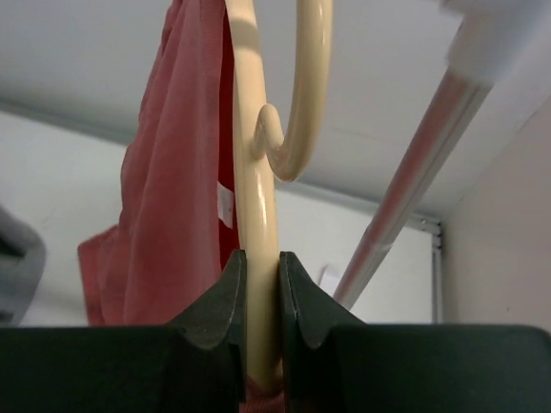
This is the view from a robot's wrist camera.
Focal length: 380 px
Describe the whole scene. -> A dark gripper at the bottom of the view is around a pale, curved hanger-like piece, with red fabric hanging beside it. A pole runs diagonally on the right, and a pale wall and ceiling are behind.
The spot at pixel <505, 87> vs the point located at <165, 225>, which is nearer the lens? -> point located at <165, 225>
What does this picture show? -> It shows a dark gripper at a cream-coloured hanger-like piece with red cloth on it, in a room with pale walls.
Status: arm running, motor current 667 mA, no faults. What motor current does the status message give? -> 667 mA
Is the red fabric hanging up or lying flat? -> The red fabric is hanging up.
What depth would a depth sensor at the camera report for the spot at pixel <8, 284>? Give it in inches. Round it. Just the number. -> 24
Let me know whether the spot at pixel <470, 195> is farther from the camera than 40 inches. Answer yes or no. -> no
